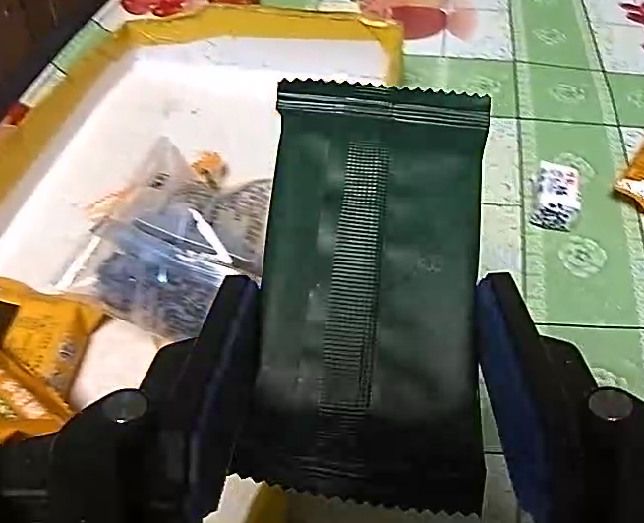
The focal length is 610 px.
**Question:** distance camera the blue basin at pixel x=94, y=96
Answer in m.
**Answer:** This photo doesn't show any blue basin.

**Question:** How far away does the green fruit-print tablecloth at pixel x=593, y=98 sit from the point where this was shot? Answer in m.
**Answer:** 0.326 m.

**Question:** Where in the image can you see the yellow-rimmed white tray?
**Answer:** x=254, y=31

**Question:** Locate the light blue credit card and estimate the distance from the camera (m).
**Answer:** The camera can't see the light blue credit card from here.

